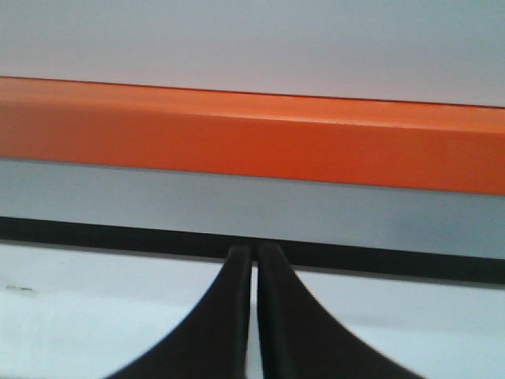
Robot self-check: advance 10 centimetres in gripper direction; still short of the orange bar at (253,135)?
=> no
